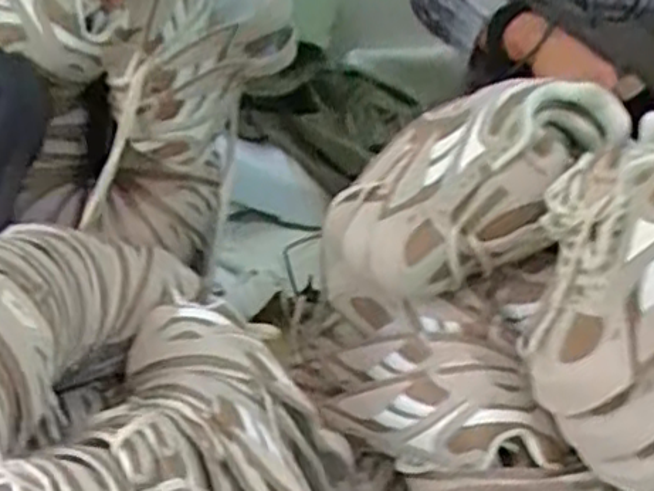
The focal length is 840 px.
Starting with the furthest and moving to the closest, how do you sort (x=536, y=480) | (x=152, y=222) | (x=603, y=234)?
(x=152, y=222) > (x=536, y=480) > (x=603, y=234)

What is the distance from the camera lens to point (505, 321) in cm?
82.4

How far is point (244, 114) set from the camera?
1.386 m

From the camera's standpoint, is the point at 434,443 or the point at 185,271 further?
the point at 185,271

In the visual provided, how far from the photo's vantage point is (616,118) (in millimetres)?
716

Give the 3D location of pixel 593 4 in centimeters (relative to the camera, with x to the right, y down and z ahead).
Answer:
(32.3, -29.1, 103.4)

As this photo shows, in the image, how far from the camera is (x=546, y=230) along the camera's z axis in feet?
2.386

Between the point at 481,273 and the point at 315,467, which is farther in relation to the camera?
the point at 481,273

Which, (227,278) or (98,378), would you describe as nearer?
(98,378)

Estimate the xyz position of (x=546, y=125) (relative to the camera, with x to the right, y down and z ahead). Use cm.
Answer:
(19.0, -10.4, 73.5)

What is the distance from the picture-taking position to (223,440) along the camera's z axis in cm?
65.4

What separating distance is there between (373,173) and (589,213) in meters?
0.218

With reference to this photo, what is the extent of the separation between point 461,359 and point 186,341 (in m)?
0.249

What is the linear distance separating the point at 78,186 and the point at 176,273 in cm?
27.8

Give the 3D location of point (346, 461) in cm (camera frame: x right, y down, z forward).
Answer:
(2.0, 21.5, 83.8)

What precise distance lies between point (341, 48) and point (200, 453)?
108.6 cm

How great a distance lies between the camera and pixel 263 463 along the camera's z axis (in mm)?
656

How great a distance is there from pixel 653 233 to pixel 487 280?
0.221 metres

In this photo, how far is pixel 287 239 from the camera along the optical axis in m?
1.390

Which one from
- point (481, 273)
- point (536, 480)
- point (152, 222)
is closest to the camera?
point (536, 480)

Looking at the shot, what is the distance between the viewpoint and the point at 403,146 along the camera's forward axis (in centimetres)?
79.4

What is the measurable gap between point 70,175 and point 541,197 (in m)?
0.577

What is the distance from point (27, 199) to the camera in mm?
1042
